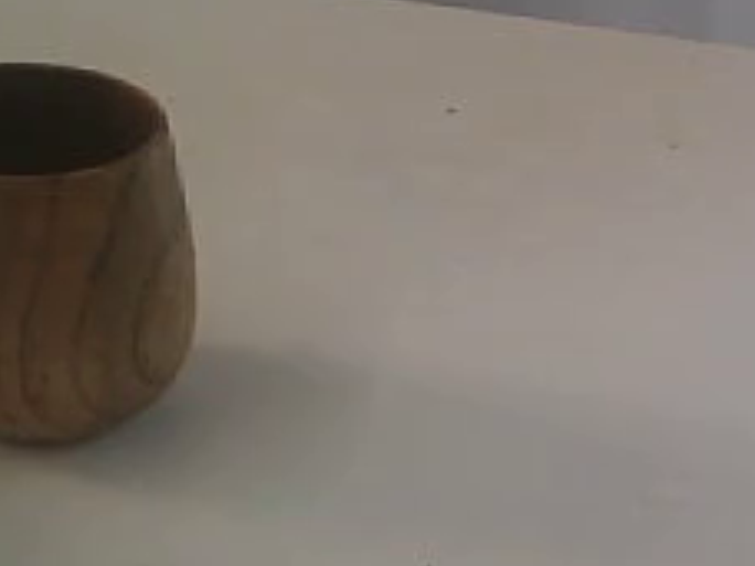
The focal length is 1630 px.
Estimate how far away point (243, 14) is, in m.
0.69
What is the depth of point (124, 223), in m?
0.39
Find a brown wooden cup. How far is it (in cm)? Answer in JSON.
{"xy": [28, 206], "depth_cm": 36.8}
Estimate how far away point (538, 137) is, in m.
0.62
